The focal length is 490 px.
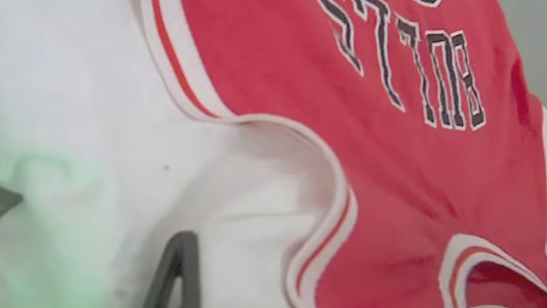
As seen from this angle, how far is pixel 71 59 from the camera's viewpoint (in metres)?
0.121

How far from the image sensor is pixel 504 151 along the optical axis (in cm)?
32.5

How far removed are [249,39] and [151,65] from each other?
44 mm

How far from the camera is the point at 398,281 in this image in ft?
0.614

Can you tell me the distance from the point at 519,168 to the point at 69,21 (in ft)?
0.959

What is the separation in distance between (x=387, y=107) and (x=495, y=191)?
102 mm

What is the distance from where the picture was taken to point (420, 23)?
29.6 centimetres

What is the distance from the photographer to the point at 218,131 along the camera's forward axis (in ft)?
0.475

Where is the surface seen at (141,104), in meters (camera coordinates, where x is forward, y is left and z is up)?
(0.135, 0.037, 0.014)

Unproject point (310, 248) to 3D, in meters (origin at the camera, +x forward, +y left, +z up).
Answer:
(0.113, -0.008, -0.021)

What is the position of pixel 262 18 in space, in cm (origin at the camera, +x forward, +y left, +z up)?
(18.2, 0.4, 4.9)

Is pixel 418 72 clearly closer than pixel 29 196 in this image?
No

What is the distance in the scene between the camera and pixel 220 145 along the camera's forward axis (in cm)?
14.0

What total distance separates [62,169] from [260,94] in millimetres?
80

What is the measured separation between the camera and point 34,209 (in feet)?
0.330

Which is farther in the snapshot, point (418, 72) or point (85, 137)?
point (418, 72)

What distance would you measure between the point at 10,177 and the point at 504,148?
0.978 feet

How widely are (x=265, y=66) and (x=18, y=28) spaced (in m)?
0.087

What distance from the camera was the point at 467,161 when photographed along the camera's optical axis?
0.282m

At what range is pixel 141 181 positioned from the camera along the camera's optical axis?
11.8cm

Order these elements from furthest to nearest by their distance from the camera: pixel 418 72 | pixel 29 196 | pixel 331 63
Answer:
pixel 418 72 > pixel 331 63 > pixel 29 196

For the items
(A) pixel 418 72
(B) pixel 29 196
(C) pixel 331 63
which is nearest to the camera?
(B) pixel 29 196
